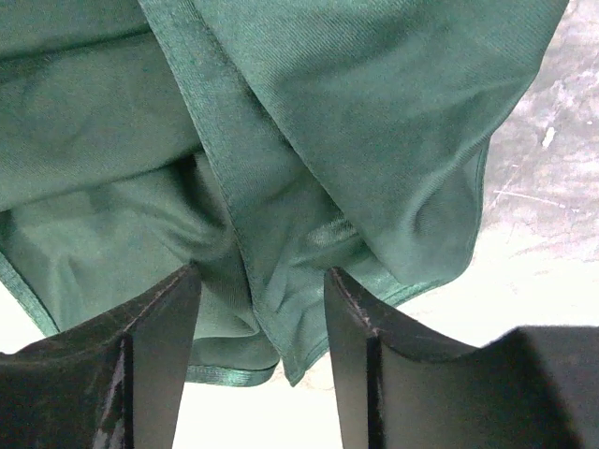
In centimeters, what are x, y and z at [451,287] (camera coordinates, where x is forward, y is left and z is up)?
(20.7, -7.6, -3.2)

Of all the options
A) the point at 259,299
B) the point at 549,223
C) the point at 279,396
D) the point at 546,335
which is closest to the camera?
the point at 546,335

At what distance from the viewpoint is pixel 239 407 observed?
0.746 ft

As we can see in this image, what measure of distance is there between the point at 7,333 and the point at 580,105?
0.30 meters

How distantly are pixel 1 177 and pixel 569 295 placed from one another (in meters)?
0.26

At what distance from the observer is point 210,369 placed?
0.659 feet

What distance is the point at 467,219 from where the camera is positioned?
17.9 centimetres

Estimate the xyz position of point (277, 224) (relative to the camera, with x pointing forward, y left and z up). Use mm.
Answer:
(163, 9, 0)

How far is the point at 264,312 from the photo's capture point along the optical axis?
17.5 centimetres

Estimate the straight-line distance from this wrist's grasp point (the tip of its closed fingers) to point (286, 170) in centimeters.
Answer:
3.9

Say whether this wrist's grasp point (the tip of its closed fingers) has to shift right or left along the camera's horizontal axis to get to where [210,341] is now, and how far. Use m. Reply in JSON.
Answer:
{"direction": "left", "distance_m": 0.030}

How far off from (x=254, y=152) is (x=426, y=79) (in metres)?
0.06

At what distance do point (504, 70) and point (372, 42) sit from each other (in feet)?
0.15

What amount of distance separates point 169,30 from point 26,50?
0.05 m

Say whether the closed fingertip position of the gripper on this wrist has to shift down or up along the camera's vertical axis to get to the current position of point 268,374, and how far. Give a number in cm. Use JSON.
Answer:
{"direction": "down", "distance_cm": 5.9}

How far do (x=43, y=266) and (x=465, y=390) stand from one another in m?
0.20

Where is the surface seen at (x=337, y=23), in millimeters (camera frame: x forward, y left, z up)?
(116, -11, 57)

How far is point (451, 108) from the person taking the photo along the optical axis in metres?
0.14

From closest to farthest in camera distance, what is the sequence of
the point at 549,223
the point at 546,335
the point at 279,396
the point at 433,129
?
1. the point at 546,335
2. the point at 433,129
3. the point at 549,223
4. the point at 279,396

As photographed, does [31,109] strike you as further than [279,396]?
No

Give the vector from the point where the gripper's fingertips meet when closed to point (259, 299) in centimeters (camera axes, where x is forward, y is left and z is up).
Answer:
(2.3, 0.3, -1.4)

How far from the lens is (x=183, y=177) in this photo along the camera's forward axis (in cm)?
16.4

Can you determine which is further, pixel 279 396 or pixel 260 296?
pixel 279 396

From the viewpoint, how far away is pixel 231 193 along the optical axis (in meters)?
0.15

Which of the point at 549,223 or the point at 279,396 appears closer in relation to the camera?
the point at 549,223

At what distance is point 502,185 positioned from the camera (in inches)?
7.56

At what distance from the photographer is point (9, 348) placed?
0.21 m
